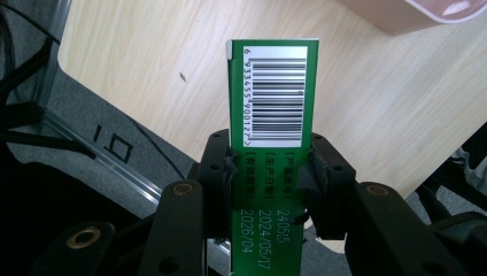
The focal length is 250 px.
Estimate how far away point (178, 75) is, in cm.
38.9
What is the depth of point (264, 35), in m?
0.344
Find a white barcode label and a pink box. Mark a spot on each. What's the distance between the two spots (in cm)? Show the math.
White barcode label: at (275, 64), depth ≈ 8.3 cm
Pink box: at (401, 16), depth ≈ 23.1 cm
Difference across the image ≈ 16.4 cm
Depth difference = 23.1 - 8.3 = 14.8 cm
Total distance = √(difference across the image² + depth difference²) = √(16.4² + 14.8²) = 22.1 cm
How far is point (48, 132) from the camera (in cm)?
130.9
